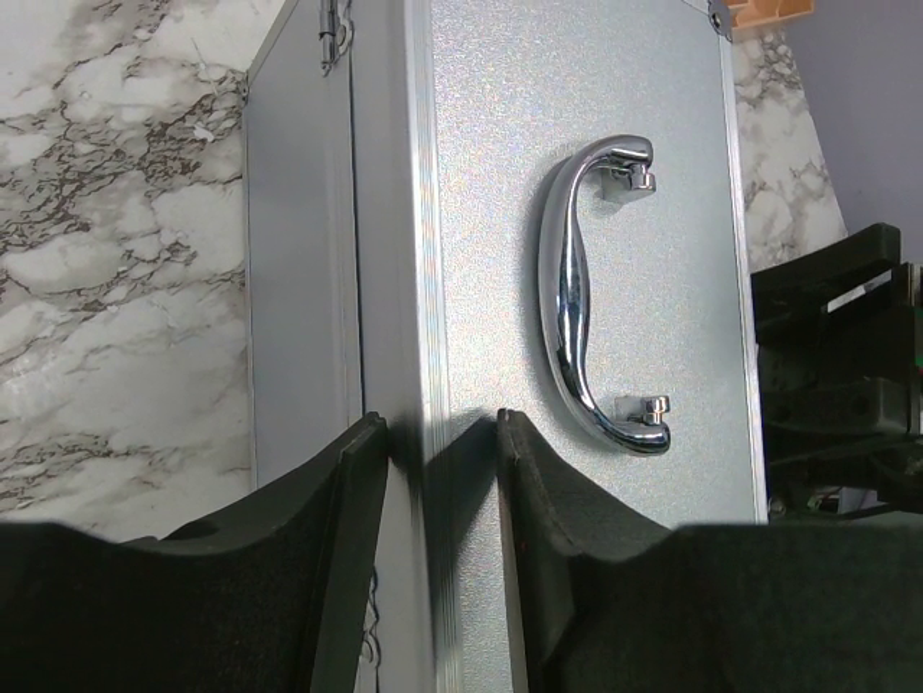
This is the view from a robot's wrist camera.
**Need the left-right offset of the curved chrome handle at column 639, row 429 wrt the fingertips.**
right: 6 centimeters

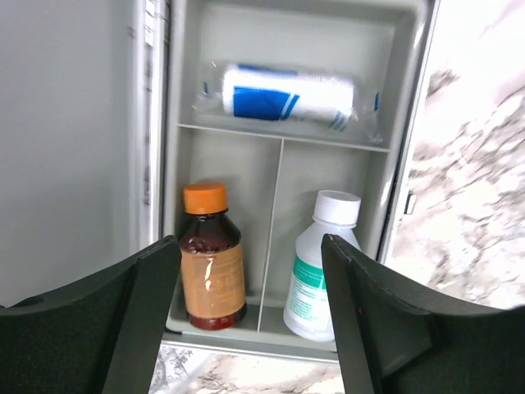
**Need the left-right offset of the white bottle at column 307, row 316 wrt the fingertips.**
right: 3 centimeters

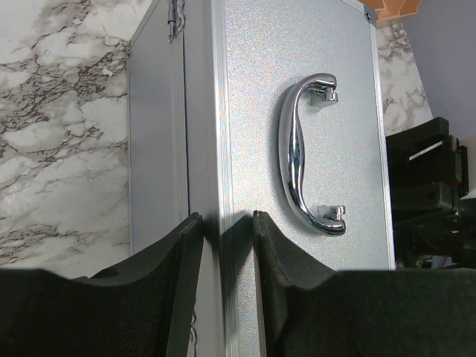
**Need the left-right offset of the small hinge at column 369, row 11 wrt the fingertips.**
right: 11 centimeters

